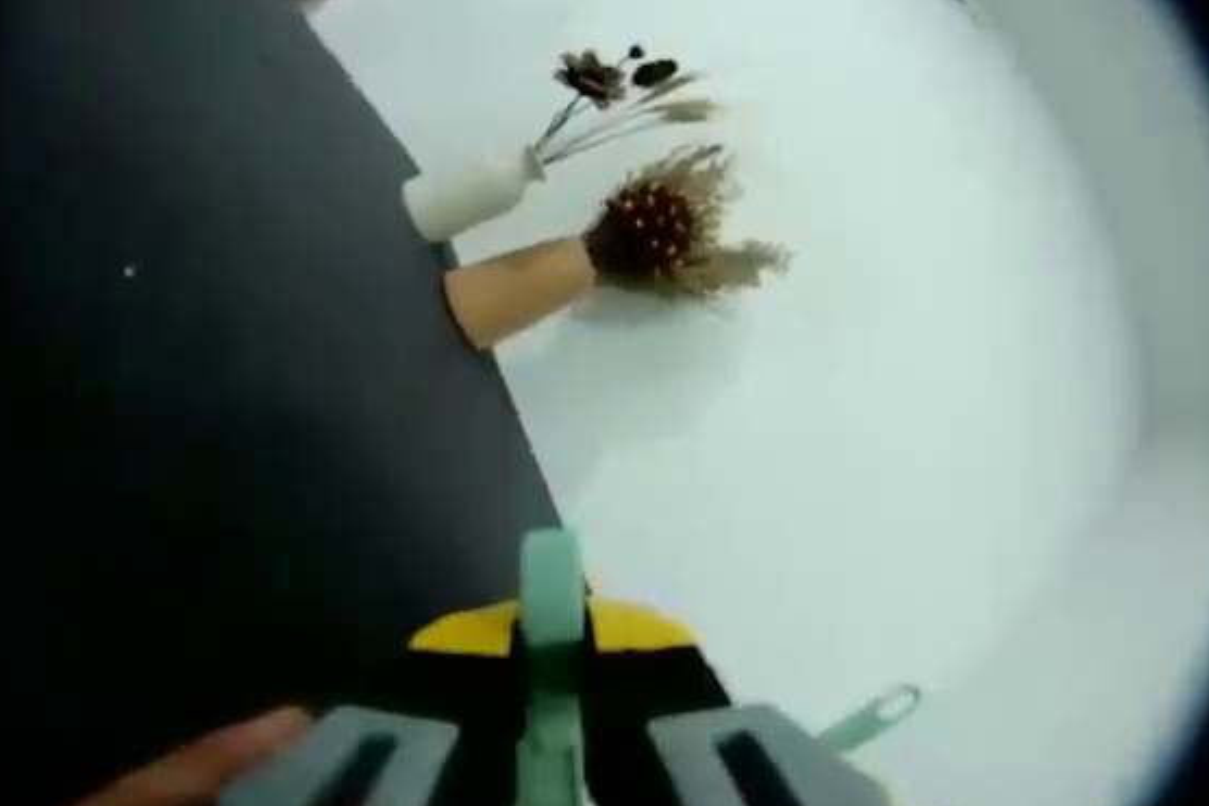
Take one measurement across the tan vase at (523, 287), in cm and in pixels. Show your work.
True size ≈ 7.4 cm
Endpoints: (506, 252), (540, 320)
Apparent size = √((540 − 506)² + (320 − 252)²) = 76 px
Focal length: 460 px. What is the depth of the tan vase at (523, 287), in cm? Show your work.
Distance from the camera = focal length × true size / apparent size = 460 × 7.4 / 76 = 44.8 cm
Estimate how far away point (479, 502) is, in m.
0.287
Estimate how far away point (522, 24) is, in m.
0.588
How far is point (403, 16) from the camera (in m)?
0.608
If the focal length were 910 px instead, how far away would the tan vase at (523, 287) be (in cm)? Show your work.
Distance from the camera = focal length × true size / apparent size = 910 × 7.4 / 76 = 88.6 cm
